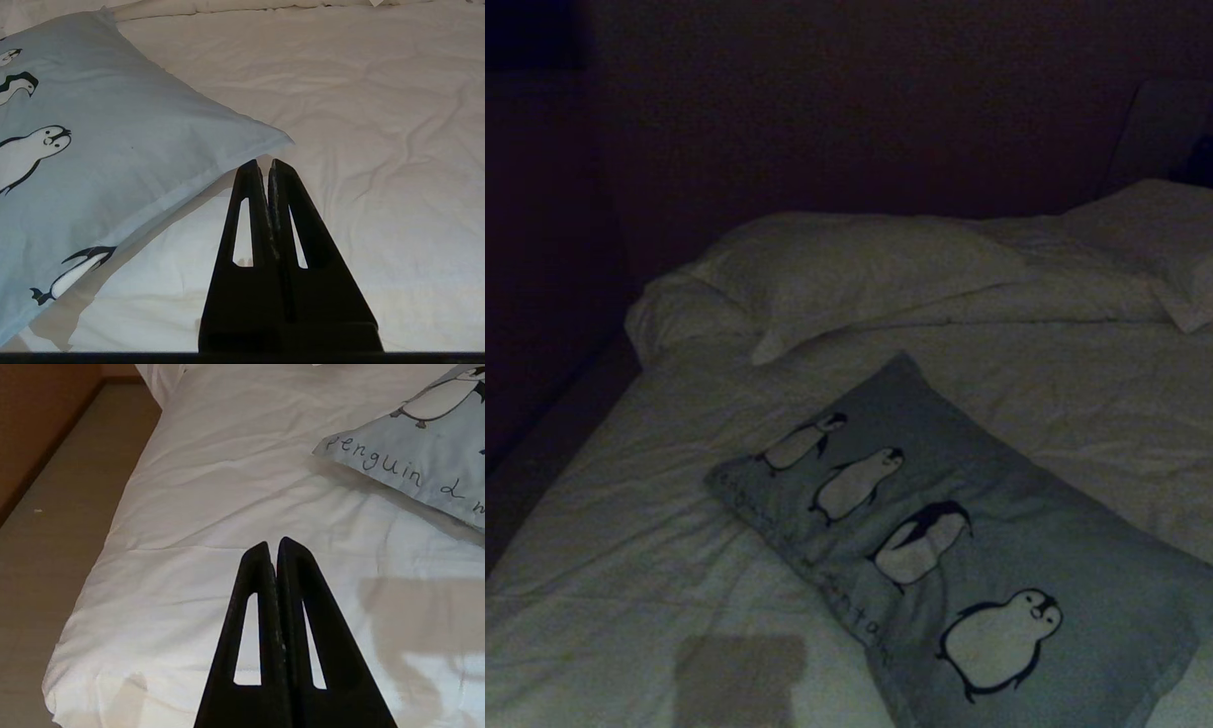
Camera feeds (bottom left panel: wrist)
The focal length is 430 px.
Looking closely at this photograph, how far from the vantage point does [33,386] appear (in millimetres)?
1698

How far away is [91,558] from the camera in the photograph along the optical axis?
1.379 meters

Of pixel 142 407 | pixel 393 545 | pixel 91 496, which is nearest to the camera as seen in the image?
pixel 393 545

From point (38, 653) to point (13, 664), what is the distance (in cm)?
6.5

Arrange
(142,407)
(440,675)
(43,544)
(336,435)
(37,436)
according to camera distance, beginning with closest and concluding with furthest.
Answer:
(440,675), (336,435), (43,544), (37,436), (142,407)

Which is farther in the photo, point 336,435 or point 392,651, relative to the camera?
point 336,435

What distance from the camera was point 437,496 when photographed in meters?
0.513

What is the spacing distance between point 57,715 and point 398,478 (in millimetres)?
498

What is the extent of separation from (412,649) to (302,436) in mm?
428

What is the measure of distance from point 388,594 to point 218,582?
0.609 feet

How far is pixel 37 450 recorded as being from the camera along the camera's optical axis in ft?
5.684

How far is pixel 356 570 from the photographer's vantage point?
0.483 meters

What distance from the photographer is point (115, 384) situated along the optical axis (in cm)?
227.7

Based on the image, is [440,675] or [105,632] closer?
[440,675]

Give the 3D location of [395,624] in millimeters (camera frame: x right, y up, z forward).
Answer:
(156, -80, 433)

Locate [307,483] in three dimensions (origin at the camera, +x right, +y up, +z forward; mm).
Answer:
(93, 88, 618)

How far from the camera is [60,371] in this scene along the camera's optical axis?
1902 millimetres

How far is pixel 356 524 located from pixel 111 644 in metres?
0.326

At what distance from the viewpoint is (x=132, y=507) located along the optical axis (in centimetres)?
59.8

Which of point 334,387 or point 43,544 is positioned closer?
point 334,387

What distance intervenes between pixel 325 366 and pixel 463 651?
75.5cm

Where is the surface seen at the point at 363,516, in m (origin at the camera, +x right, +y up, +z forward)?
(0.156, 0.037, 0.555)

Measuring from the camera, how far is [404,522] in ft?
1.787
